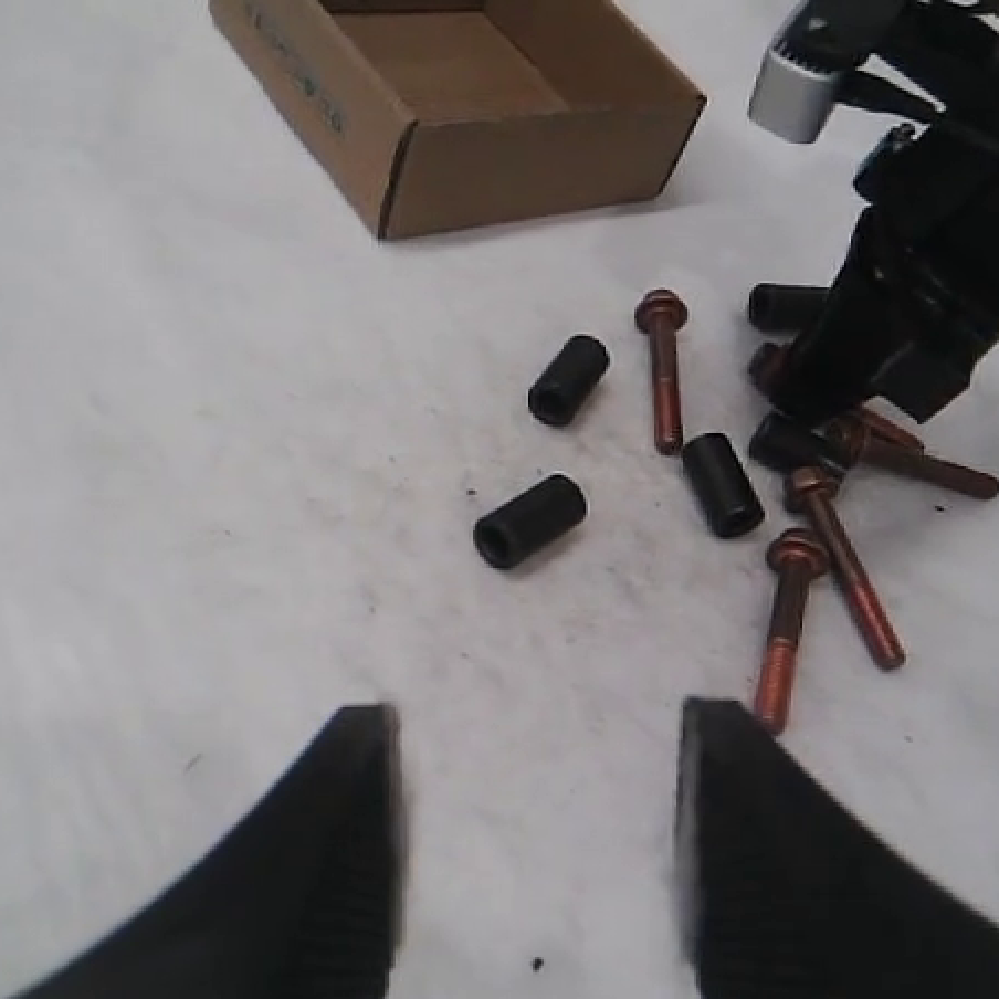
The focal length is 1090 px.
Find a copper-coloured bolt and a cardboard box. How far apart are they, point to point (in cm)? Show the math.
Copper-coloured bolt: pixel (810, 491), depth ≈ 38.1 cm
Cardboard box: pixel (487, 138), depth ≈ 39.9 cm
Offset in the image plane ≈ 17.2 cm
Depth offset = 39.9 - 38.1 = 1.8 cm
Total distance = sqrt(offset in the image plane^2 + depth offset^2) = sqrt(17.2^2 + 1.8^2) = 17.3 cm
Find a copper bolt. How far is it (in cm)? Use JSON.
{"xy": [796, 553], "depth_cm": 35.7}
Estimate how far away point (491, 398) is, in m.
0.375
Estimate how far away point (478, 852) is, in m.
0.269
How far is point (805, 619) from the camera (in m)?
0.354
